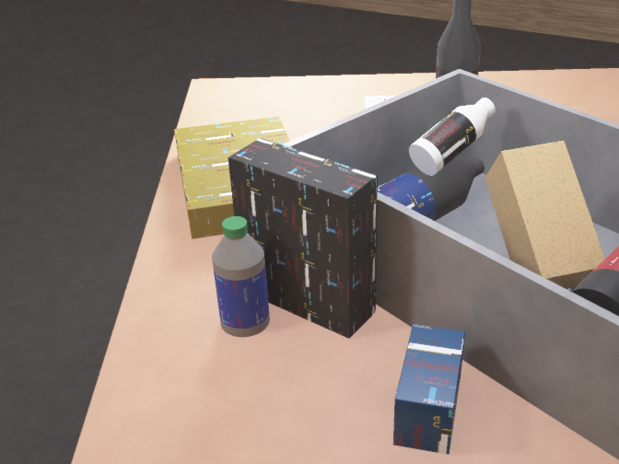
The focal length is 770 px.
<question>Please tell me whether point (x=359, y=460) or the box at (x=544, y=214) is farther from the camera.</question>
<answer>The box at (x=544, y=214).</answer>
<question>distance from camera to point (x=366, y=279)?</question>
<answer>~97.7 cm.</answer>
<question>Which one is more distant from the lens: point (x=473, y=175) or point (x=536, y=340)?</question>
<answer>Point (x=473, y=175).</answer>
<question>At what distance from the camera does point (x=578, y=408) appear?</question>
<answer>~83.1 cm.</answer>
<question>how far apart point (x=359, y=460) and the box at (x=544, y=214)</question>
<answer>~38.6 cm.</answer>
